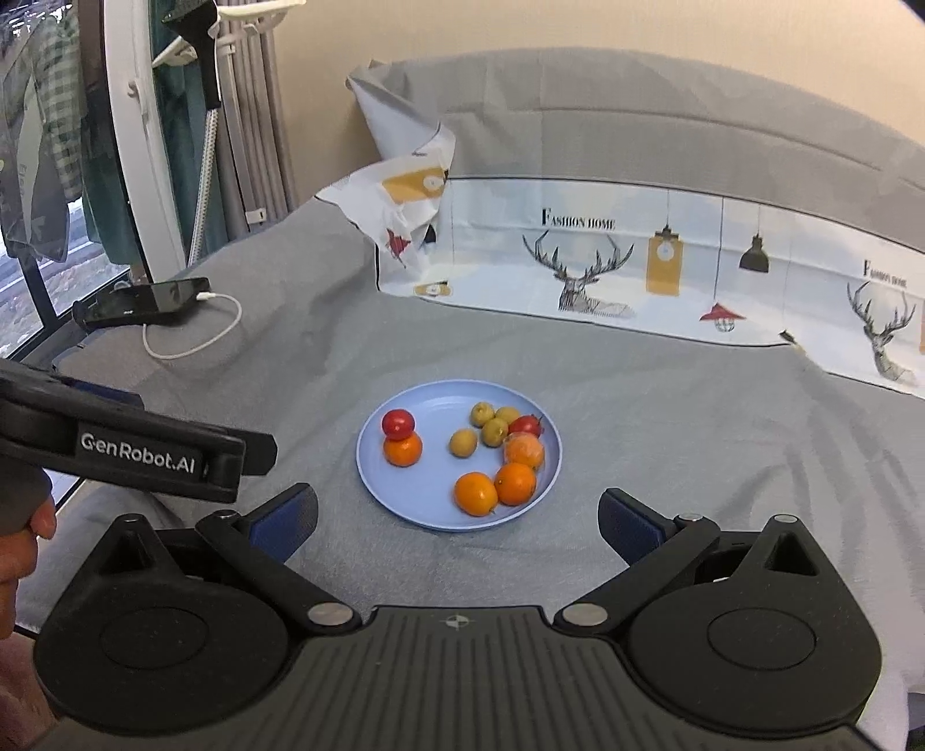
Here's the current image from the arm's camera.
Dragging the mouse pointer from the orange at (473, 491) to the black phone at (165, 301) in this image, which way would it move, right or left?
Left.
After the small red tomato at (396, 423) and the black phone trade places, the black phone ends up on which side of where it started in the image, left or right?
Right.
